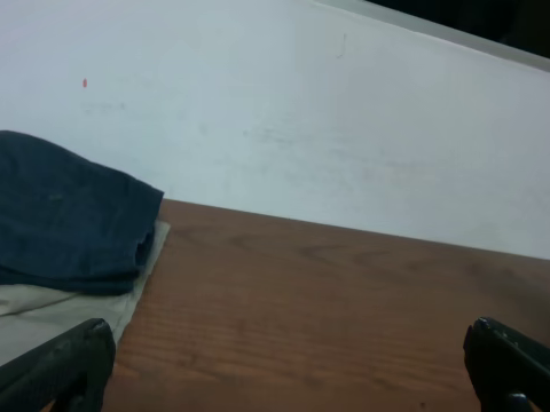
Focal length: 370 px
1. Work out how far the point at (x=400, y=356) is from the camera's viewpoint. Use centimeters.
About 43.9 cm
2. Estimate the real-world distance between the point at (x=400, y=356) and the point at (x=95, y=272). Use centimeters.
About 36.0 cm
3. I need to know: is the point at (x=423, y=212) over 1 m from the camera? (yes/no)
No
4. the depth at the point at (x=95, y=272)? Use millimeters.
About 400 mm
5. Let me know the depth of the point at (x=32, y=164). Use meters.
About 0.515 m
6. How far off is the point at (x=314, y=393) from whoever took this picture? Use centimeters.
About 36.8 cm
